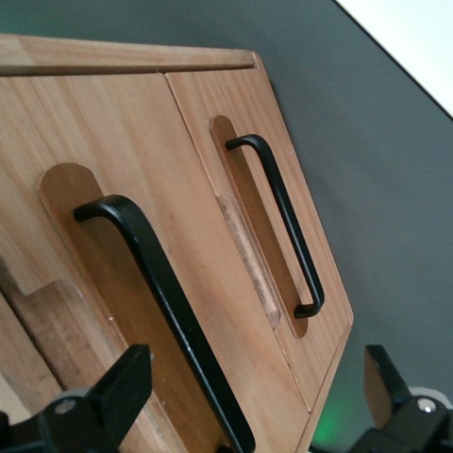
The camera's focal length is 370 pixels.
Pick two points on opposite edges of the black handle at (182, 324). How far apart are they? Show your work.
Real size: about 13.5 cm
Edges: (97, 199), (242, 411)
Size in pixels = sqrt((242 - 97)^2 + (411 - 199)^2) = 257 px
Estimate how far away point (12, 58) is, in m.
0.164
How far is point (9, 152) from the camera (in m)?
0.156
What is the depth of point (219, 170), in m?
0.283
